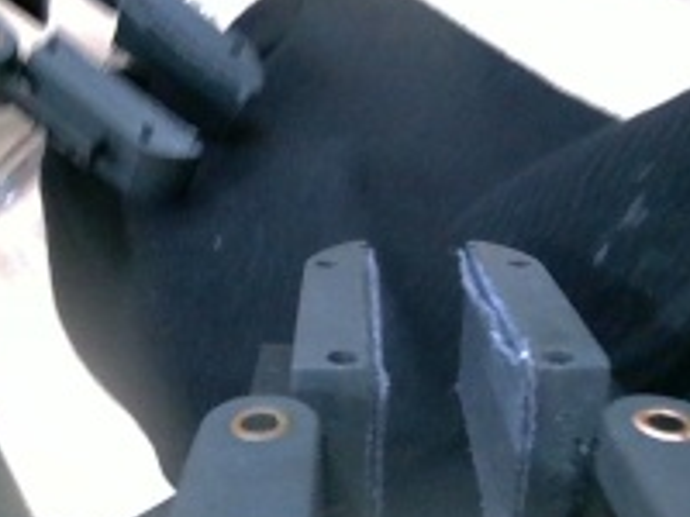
Q1. Is point (629, 184) at a shallower depth than the sock seen at (346, 156)? (Y/N)
A1. Y

Q2. How far does point (212, 218) lie from the point of view of this shot?
A2. 17.8 cm from the camera.

Q3. Pick the farther one: point (629, 280) or point (274, 442).
A3. point (629, 280)

